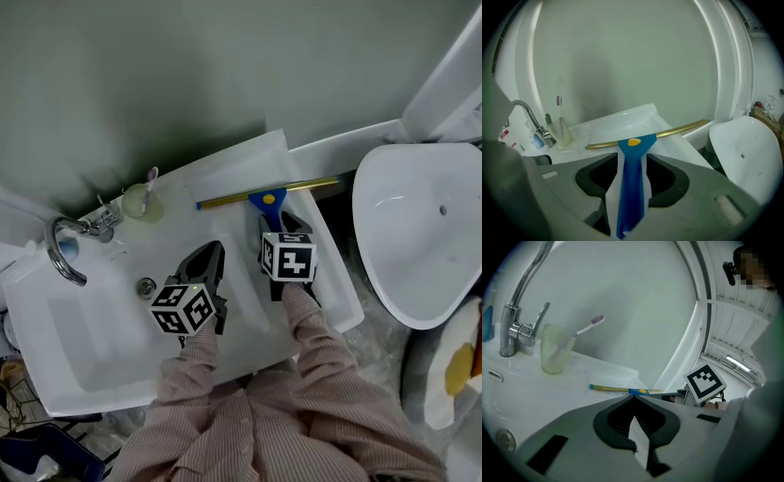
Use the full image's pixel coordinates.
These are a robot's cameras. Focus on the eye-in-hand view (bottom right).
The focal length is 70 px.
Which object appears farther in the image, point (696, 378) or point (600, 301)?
point (600, 301)

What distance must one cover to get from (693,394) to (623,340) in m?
0.40

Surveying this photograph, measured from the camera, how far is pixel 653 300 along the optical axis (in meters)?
0.40

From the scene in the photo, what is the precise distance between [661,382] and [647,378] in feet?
1.21

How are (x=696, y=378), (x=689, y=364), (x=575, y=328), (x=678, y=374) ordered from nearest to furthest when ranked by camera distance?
(x=696, y=378) → (x=575, y=328) → (x=678, y=374) → (x=689, y=364)

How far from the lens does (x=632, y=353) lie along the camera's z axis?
1.641 feet

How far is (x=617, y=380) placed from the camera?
317mm

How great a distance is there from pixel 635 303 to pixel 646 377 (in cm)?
69.5

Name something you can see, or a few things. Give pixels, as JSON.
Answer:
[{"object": "blade", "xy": [624, 390]}]

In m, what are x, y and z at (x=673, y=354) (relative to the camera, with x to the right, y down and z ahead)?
(0.597, -0.106, 0.977)

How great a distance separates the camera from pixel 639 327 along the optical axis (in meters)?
0.43

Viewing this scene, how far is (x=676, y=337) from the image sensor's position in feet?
2.65

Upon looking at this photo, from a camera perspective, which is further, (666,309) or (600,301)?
(666,309)

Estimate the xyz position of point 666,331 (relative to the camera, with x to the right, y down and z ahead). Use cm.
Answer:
(32.3, -29.2, 63.3)

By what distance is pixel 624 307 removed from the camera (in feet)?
1.07

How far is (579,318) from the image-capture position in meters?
0.23

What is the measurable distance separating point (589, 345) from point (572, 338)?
0.646 ft

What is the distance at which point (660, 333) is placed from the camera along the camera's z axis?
588 millimetres
